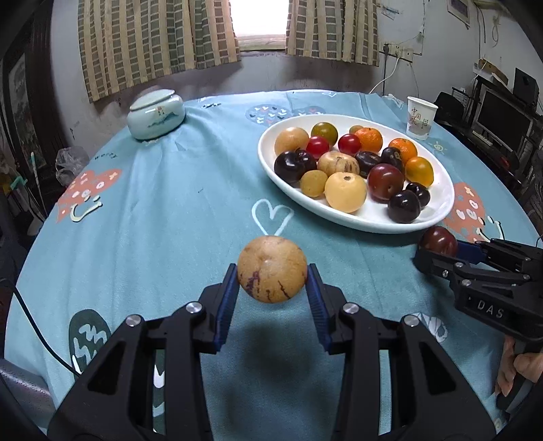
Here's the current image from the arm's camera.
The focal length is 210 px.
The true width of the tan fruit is 4 cm.
